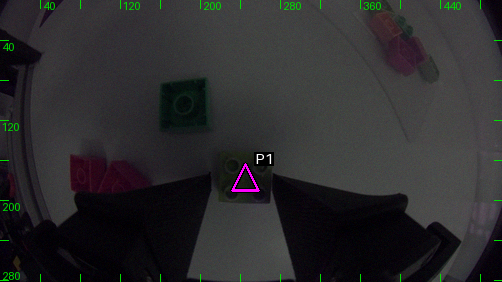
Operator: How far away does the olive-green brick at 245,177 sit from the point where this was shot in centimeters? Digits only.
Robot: 10.2
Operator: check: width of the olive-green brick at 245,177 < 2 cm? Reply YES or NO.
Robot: NO
